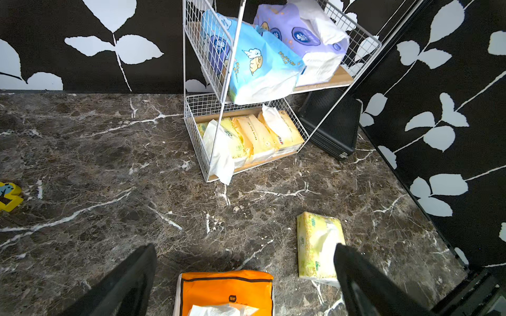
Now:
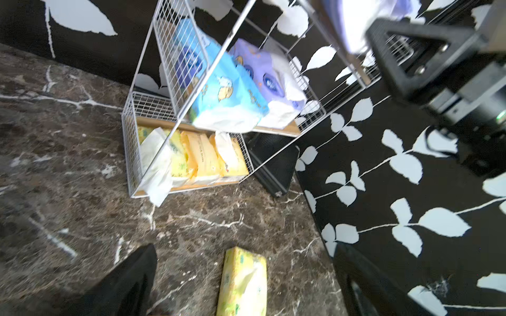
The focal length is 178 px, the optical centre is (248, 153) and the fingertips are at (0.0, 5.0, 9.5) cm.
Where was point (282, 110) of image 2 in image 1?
[322, 59]
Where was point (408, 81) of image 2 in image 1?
out of view
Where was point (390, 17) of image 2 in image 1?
out of view
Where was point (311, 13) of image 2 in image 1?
out of view
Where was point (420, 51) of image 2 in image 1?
out of view
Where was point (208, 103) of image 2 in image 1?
[243, 79]
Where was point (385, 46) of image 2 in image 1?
out of view
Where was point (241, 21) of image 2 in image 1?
out of view
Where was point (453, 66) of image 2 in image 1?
out of view
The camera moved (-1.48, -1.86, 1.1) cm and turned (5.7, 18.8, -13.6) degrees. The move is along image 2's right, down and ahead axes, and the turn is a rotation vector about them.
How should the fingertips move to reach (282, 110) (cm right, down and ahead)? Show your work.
Match in image 1: (322, 59)
Lens distortion: small, but non-square pixels can throw off triangulation
Estimated depth ≈ 29.1 cm
Right of the camera ≈ 5.6 cm
Down from the camera ≈ -6.6 cm
From the fingertips = (right, down, depth) − fingertips = (5.6, -6.6, 29.1) − (0.0, 5.0, 9.5) = (5.6, -11.6, 19.6) cm
Between the fingers? no
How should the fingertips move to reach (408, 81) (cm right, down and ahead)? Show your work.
Match in image 1: out of view, so can't triangulate
Estimated depth ≈ 17.3 cm
Right of the camera ≈ 15.7 cm
Down from the camera ≈ -6.6 cm
From the fingertips = (right, down, depth) − fingertips = (15.7, -6.6, 17.3) − (0.0, 5.0, 9.5) = (15.7, -11.6, 7.8) cm
Between the fingers? no
